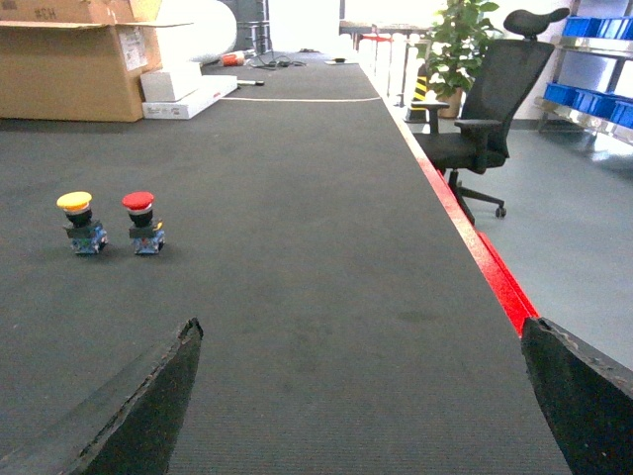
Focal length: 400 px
the surface at [49, 352] depth value: 38.2 cm
the surface at [162, 54] or the surface at [232, 329] nearer camera: the surface at [232, 329]
sensor-to-surface at [589, 412] distance: 7.9 cm
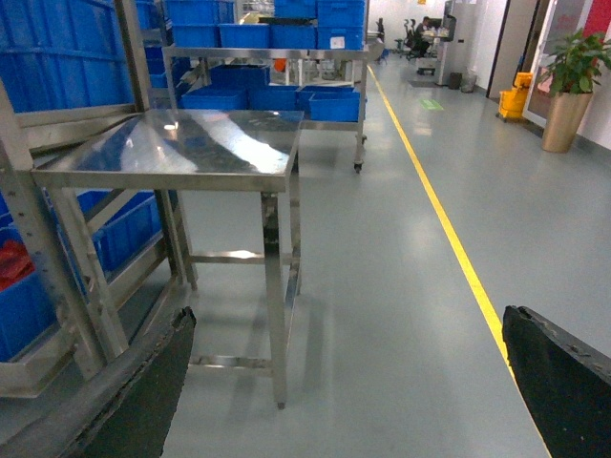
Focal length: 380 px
the surface at [115, 62] depth value: 125.5 cm
the surface at [73, 216] or the surface at [227, 126] nearer camera: the surface at [73, 216]
sensor-to-surface at [254, 126] distance: 114.4 cm
